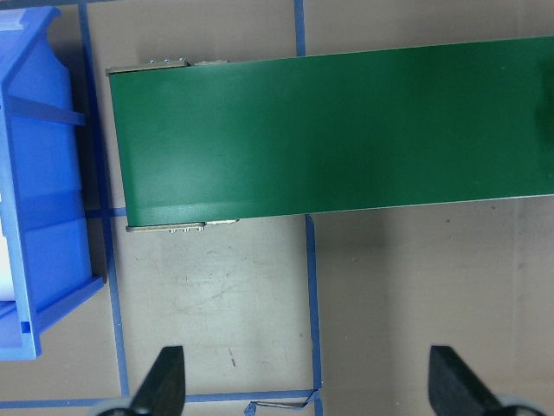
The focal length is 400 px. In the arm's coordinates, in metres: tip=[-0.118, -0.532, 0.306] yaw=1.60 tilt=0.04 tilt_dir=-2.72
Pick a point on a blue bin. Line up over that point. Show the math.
Blue bin: pixel (45, 263)
Where the gripper would land: (296, 238)
Gap right in the picture ≈ -0.240 m
Gap up in the picture ≈ -0.005 m
Picture right, in the arm's axes = (cos(yaw), sin(yaw)) = (cos(1.60), sin(1.60)) = (-0.029, 1.000)
Picture up, in the arm's axes = (-sin(yaw), cos(yaw)) = (-1.000, -0.029)
Move = gap right * picture right + gap up * picture up = -0.240 * (-0.029, 1.000) + (-0.005) * (-1.000, -0.029) = (0.012, -0.240) m
Target = tip + move = (-0.118, -0.532) + (0.012, -0.240) = (-0.106, -0.772) m
Length of the move = sqrt(0.012^2 + (-0.240)^2) = 0.240 m
Already lined up (within 0.02 m)? 0.240 >= 0.02, so no
